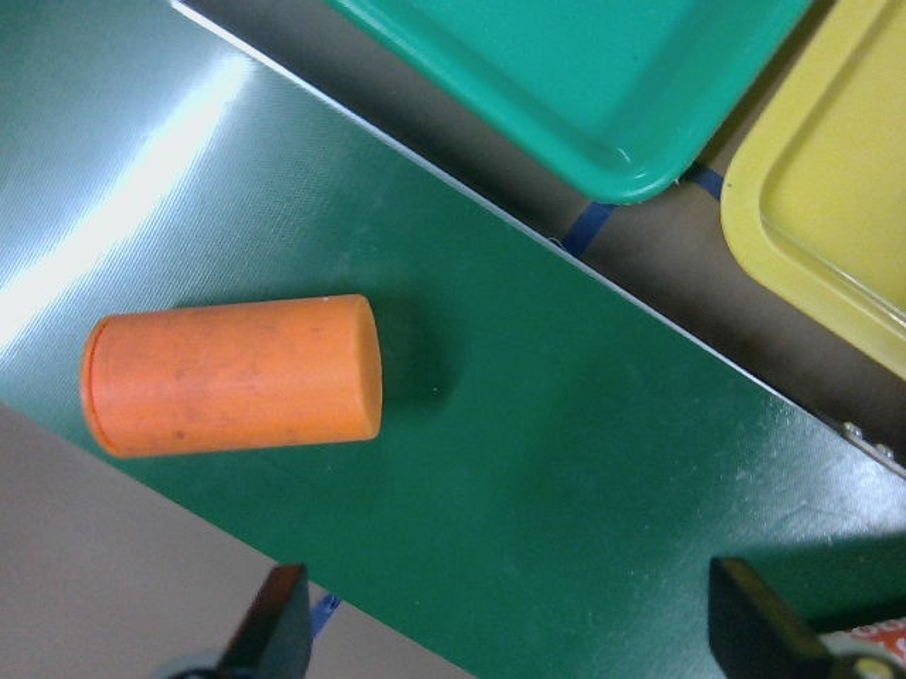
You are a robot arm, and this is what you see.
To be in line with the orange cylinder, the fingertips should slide 65 millimetres to the left.
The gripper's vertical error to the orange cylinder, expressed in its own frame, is 45 millimetres up.
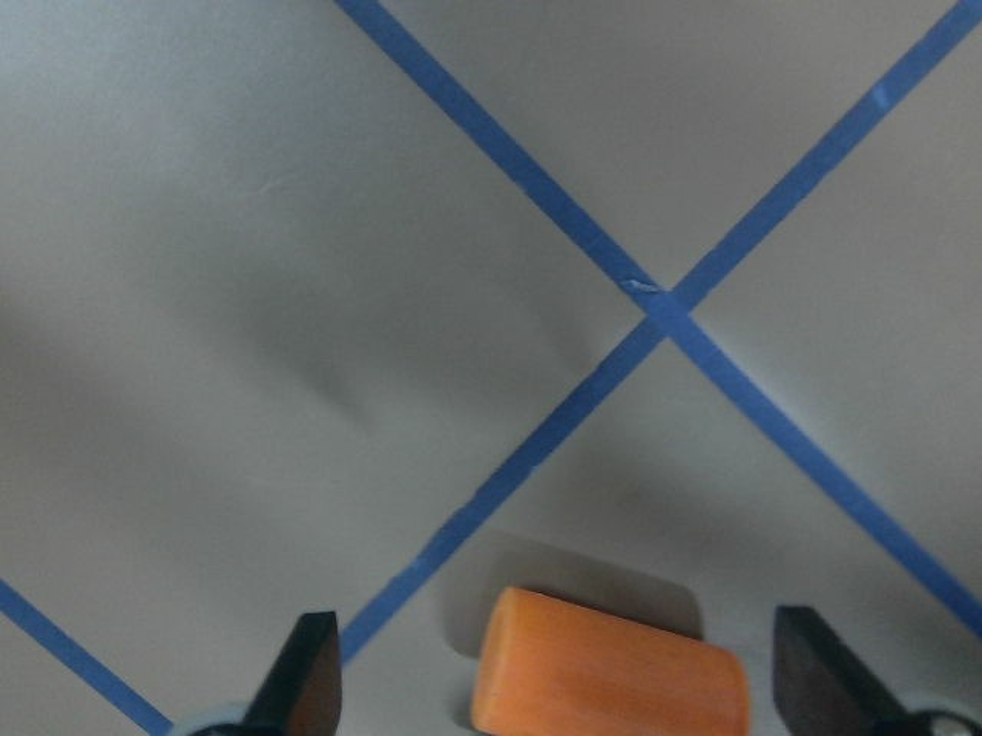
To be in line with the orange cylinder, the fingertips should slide 10 millimetres to the right.
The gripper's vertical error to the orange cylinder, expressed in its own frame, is 43 millimetres down.
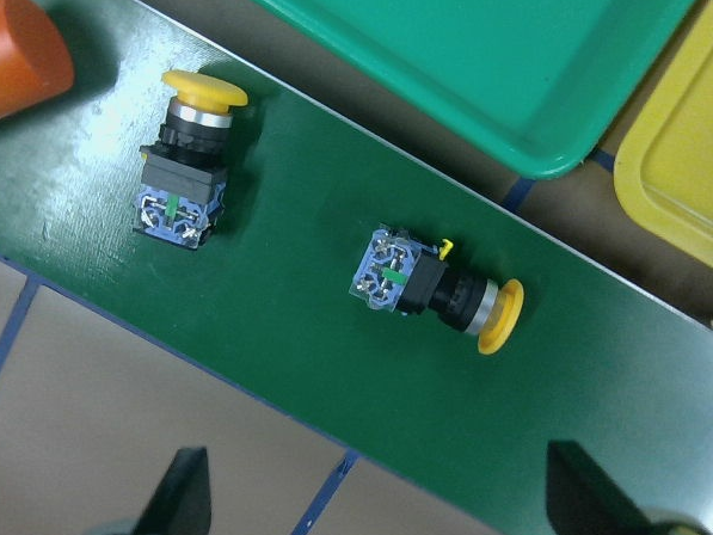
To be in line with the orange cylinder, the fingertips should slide 154 millimetres to the left.
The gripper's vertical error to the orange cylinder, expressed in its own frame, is 133 millimetres up.
